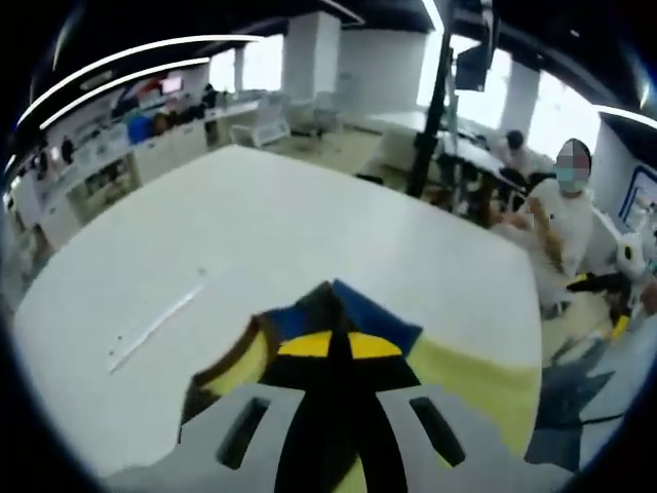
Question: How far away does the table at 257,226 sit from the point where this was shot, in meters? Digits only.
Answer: 0.418

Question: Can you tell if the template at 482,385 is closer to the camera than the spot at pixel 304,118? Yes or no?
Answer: yes

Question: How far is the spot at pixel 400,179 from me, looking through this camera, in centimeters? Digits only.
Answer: 252.4

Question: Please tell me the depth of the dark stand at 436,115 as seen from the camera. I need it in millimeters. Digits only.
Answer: 572

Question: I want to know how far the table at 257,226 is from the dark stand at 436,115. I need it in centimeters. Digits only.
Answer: 63.4

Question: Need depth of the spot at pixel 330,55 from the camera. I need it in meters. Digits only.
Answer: 2.955

